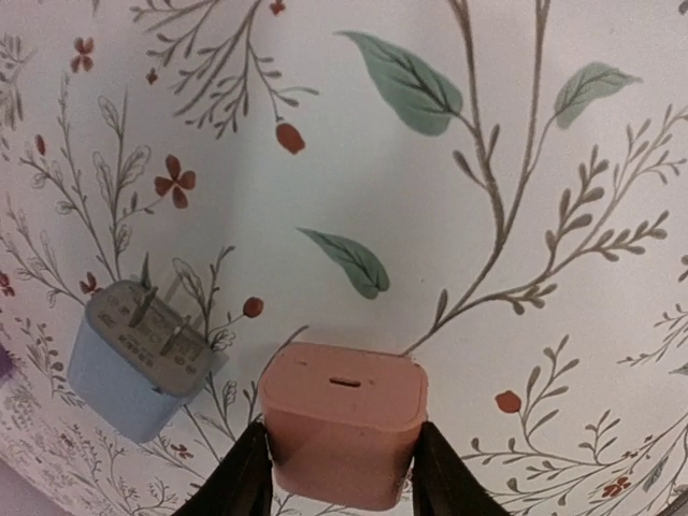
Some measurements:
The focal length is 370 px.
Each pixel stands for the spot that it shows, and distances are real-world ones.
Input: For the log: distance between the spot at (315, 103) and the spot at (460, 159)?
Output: 3.5 cm
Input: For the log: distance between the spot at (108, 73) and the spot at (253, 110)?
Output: 5.1 cm
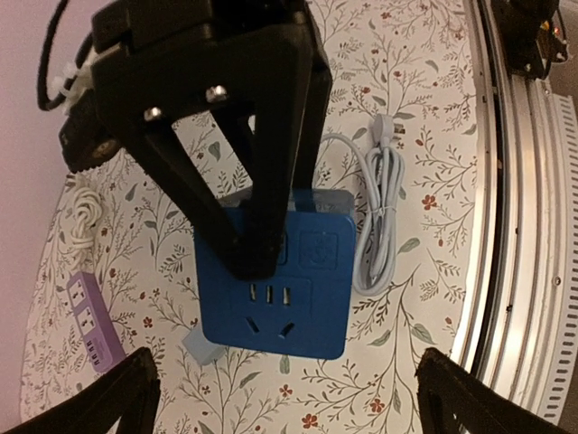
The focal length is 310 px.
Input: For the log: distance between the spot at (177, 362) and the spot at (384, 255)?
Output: 29.0 cm
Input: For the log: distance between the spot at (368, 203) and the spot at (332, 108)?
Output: 15.7 cm
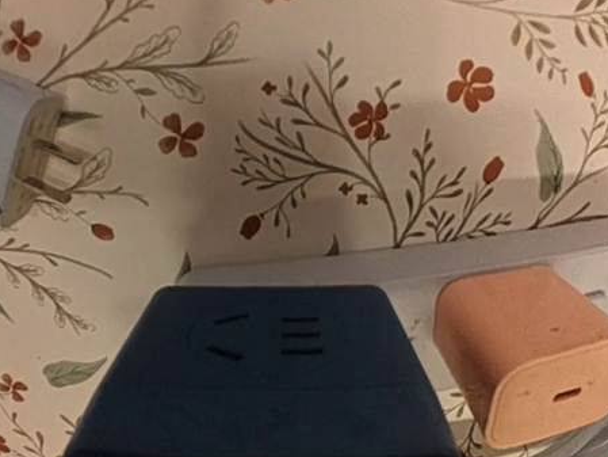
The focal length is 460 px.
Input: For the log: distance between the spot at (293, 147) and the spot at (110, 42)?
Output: 6.5 cm
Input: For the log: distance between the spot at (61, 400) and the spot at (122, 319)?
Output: 5.5 cm
